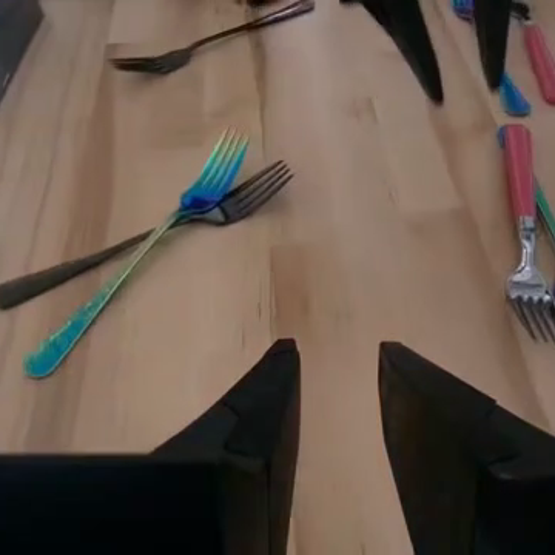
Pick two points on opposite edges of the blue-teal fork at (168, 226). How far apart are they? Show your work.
Physical span ≈ 20.7 cm
Opposite edges: (35, 377), (247, 138)
Apparent span = sqrt((247 - 35)^2 + (377 - 138)^2) = 319 px
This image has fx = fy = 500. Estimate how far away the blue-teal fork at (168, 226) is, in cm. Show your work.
Distance from the camera = focal length * physical span / apparent span = 500 * 20.7 / 319 = 32.4 cm
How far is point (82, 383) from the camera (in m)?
0.28
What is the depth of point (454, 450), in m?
0.07
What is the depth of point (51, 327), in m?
0.30
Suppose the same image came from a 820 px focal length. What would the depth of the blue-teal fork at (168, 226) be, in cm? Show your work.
Distance from the camera = focal length * physical span / apparent span = 820 * 20.7 / 319 = 53.2 cm
